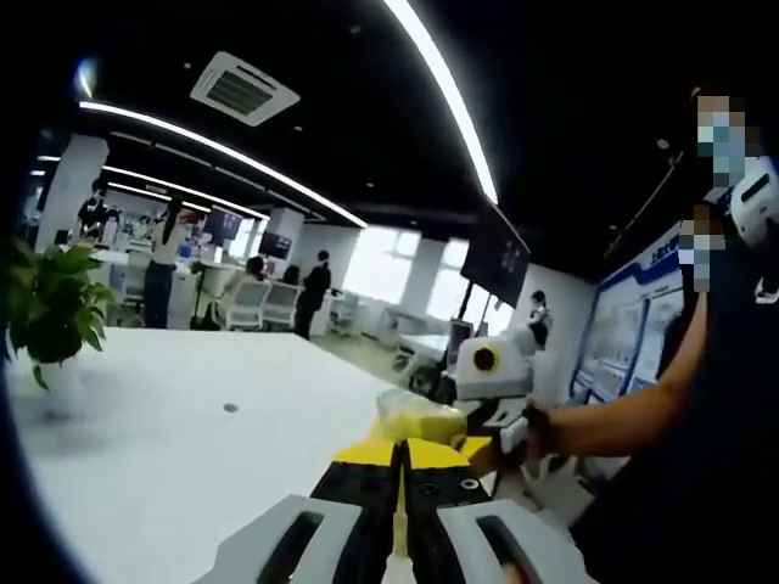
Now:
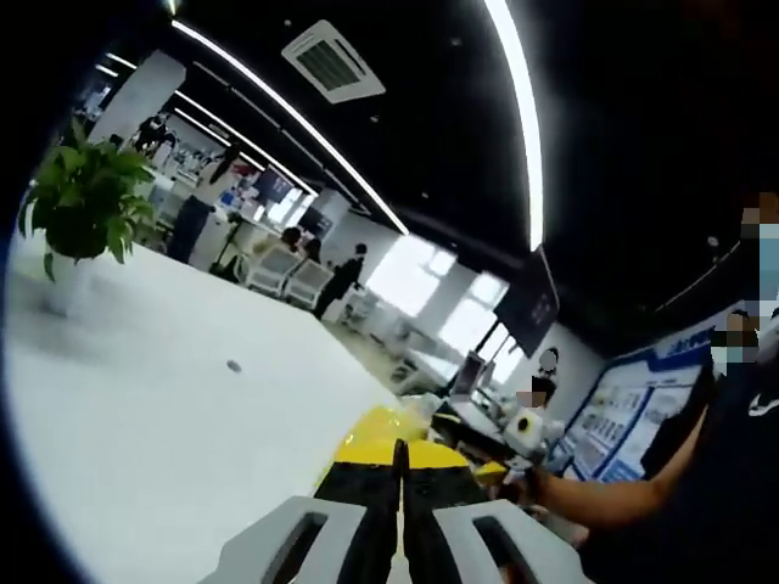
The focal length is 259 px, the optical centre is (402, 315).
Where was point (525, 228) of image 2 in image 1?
[476, 185]
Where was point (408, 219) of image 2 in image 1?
[362, 212]
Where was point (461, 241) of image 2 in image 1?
[420, 217]
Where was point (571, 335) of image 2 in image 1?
[553, 272]
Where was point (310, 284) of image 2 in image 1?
[285, 304]
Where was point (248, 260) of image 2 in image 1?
[223, 303]
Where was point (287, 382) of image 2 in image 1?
[285, 406]
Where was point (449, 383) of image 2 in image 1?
[444, 357]
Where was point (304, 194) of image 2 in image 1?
[257, 220]
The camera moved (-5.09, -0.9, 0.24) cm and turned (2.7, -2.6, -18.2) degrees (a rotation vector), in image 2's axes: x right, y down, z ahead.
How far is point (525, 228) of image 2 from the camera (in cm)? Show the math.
Match in image 1: (476, 185)
Lens distortion: too large to triangulate
Depth ≈ 304.8 cm
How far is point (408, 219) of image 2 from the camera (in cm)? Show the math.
Match in image 1: (362, 212)
Lens distortion: small
Corrected for the turn = (362, 212) rotated by (-2.7, 2.6, 18.2) degrees = (406, 221)
Shift in x = 406 − 408 = -2 px, too small to triangulate
Depth ≈ 498.3 cm
